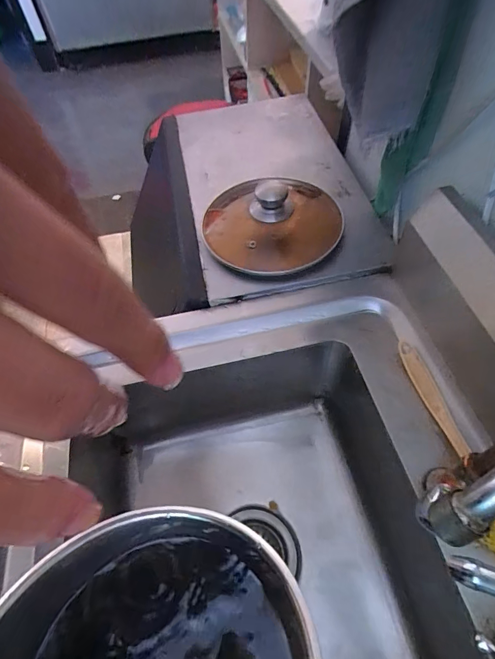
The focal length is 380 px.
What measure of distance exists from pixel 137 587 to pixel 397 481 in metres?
0.343

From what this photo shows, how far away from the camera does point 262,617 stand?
9.97 inches

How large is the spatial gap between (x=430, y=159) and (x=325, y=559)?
0.484 meters

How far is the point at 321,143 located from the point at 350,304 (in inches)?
11.44

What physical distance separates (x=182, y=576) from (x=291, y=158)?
1.797ft

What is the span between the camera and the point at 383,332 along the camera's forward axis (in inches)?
16.83

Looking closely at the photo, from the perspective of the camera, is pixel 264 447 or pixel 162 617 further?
pixel 264 447

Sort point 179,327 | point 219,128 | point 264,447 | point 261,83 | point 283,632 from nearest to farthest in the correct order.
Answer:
point 283,632 < point 179,327 < point 264,447 < point 219,128 < point 261,83

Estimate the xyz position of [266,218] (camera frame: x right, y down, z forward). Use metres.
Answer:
(0.024, -0.141, 0.479)

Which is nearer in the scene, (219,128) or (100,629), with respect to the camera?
(100,629)

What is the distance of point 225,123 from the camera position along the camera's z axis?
0.661 meters

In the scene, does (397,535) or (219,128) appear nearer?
(397,535)

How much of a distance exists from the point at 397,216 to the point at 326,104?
1.044 feet

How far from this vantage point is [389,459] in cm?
49.4

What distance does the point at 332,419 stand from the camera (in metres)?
0.536

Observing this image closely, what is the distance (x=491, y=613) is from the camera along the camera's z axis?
0.942ft

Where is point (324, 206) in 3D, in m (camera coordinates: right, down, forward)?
(0.106, -0.169, 0.520)

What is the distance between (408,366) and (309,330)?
113 mm

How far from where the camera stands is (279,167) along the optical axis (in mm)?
583

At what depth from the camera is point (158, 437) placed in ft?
1.750

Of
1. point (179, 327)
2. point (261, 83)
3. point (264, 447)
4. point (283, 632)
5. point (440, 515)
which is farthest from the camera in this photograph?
point (261, 83)

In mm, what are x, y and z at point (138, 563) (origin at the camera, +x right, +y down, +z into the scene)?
(-79, 169, 274)

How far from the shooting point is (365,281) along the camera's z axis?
461 millimetres
